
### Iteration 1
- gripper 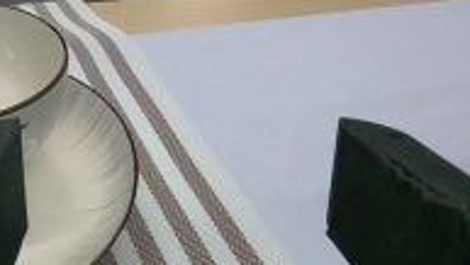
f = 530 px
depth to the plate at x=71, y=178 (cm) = 27

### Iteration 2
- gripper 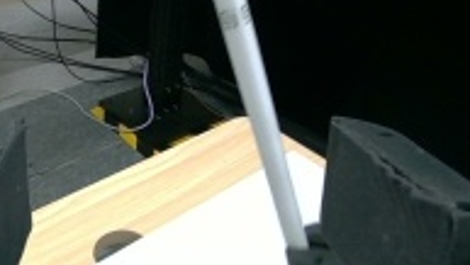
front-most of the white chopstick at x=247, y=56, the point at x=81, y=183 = white chopstick at x=247, y=56
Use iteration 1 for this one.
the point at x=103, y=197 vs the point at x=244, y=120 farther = point at x=244, y=120

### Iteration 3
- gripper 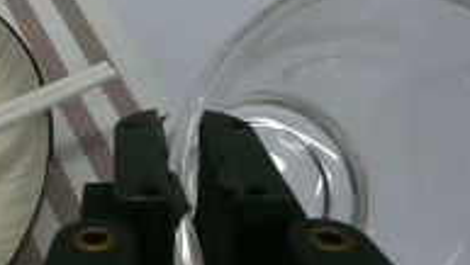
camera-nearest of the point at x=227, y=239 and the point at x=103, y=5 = point at x=227, y=239

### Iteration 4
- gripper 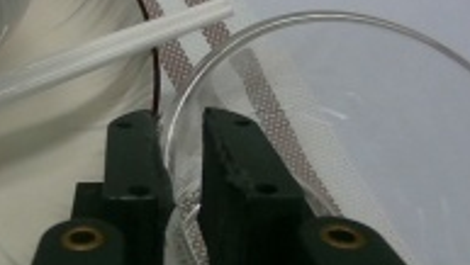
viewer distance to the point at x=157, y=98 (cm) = 16
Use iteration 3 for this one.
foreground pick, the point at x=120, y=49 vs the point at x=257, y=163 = point at x=257, y=163
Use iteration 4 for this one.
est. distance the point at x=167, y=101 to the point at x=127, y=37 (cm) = 4
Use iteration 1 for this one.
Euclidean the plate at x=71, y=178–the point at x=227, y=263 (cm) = 9
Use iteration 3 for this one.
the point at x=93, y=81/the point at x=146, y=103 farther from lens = point at x=146, y=103
